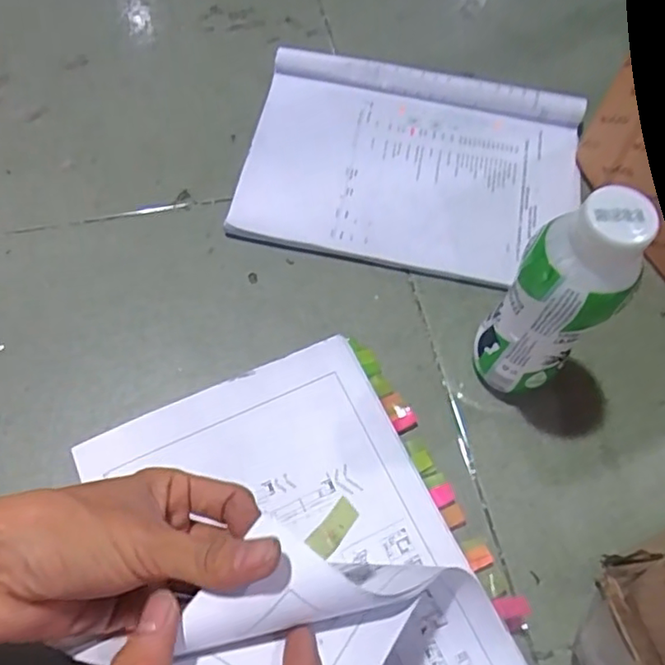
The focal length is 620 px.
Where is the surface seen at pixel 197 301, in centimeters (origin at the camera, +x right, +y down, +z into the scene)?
(-11.0, -2.5, 50.8)

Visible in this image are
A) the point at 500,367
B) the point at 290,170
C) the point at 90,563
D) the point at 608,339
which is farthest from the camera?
the point at 290,170

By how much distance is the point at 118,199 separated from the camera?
0.543 metres

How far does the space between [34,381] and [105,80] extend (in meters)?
0.306

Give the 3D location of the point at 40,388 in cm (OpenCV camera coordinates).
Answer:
(-22.0, 4.2, 47.1)

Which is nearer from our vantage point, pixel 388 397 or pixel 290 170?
pixel 388 397

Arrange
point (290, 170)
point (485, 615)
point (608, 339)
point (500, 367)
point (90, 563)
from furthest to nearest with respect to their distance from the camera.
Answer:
point (290, 170) → point (608, 339) → point (500, 367) → point (485, 615) → point (90, 563)

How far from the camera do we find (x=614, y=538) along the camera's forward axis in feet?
1.420

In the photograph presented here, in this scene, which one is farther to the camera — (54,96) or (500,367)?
(54,96)

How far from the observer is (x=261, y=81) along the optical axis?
609 mm

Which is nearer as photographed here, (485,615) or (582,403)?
(485,615)

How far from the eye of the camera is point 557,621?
410mm

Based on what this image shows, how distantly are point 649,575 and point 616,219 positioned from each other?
20.5cm

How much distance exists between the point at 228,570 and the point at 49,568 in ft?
0.228

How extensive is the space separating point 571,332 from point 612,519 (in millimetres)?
151

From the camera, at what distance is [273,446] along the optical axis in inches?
17.39

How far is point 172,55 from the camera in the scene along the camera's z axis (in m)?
0.617

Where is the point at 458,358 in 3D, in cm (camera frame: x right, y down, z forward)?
(9.9, 2.1, 49.4)

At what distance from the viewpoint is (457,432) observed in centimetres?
46.6

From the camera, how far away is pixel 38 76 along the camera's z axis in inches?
23.32

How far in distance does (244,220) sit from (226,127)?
4.32 inches

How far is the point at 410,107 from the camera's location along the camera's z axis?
589 mm

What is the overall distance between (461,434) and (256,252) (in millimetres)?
224
